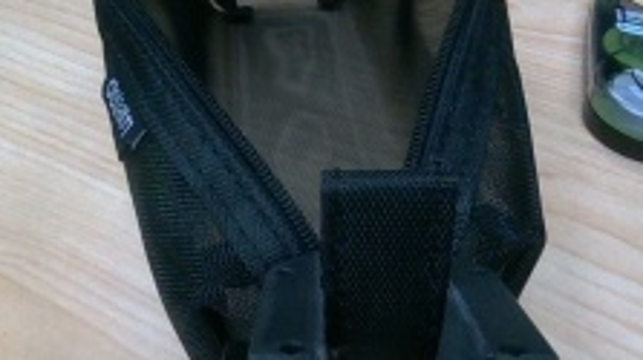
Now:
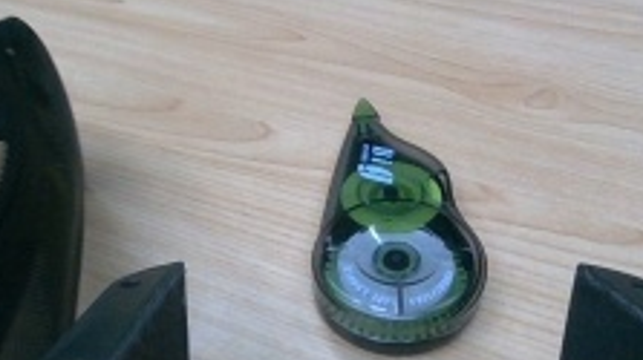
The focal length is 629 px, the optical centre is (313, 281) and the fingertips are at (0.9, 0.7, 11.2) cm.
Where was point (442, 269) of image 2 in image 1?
out of view
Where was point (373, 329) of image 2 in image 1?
out of view
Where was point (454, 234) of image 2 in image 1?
out of view
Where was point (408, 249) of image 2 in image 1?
out of view
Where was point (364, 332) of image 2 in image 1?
out of view
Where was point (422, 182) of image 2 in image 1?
out of view
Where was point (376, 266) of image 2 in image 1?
out of view
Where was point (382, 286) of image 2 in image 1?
out of view
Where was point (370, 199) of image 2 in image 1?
[632, 46]
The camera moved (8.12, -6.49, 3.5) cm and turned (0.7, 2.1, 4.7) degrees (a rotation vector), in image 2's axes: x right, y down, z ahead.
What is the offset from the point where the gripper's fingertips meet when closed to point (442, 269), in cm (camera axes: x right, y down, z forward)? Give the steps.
Same point in image 1: out of view, so can't triangulate
Depth by eye ~ 17.3 cm
Right of the camera = (x - centre x) * depth / focal length = (442 - 313) * 17.3 / 629 = 3.5 cm
Down from the camera = (y - centre y) * depth / focal length = (269 - 281) * 17.3 / 629 = -0.3 cm
Offset = (right, down, depth) - fingertips = (3.5, -0.3, 17.3) - (0.9, 0.7, 11.2) = (2.6, -1.0, 6.1) cm
Between the fingers? no
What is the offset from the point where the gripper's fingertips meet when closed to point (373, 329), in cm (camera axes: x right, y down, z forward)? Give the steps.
Same point in image 1: out of view, so can't triangulate
Depth by eye ~ 16.7 cm
Right of the camera = (x - centre x) * depth / focal length = (373 - 313) * 16.7 / 629 = 1.6 cm
Down from the camera = (y - centre y) * depth / focal length = (329 - 281) * 16.7 / 629 = 1.3 cm
Offset = (right, down, depth) - fingertips = (1.6, 1.3, 16.7) - (0.9, 0.7, 11.2) = (0.7, 0.6, 5.5) cm
Between the fingers? no
